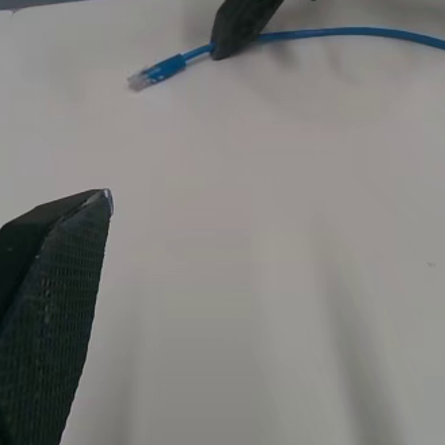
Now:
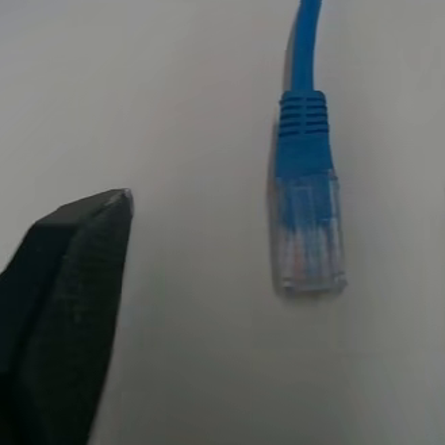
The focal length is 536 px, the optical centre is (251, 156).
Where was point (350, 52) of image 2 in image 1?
out of view
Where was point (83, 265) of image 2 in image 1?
on the gripper
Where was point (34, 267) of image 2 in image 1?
on the gripper
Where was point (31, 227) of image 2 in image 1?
on the gripper
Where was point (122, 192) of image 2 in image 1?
on the gripper
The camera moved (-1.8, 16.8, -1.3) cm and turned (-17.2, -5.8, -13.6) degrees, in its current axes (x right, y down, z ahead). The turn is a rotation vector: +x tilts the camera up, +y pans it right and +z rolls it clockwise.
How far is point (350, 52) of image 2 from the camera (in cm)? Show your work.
Same point in image 1: out of view, so can't triangulate
Depth by eye ~ 12.5 cm
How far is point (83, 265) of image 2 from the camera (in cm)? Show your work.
Same point in image 1: it moves with the camera, so can't triangulate
Depth by eye ~ 7.6 cm
